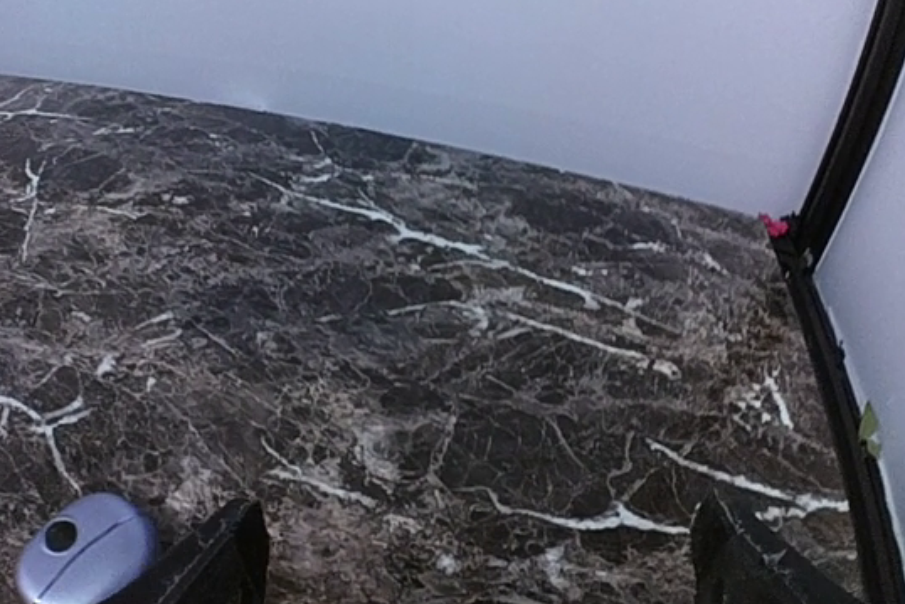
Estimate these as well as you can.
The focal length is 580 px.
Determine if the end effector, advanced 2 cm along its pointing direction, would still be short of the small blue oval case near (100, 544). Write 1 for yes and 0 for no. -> 1
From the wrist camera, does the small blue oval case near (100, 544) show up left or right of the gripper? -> left
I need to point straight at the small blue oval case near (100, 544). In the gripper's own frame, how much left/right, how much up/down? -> 13.6 cm left and 7.8 cm down
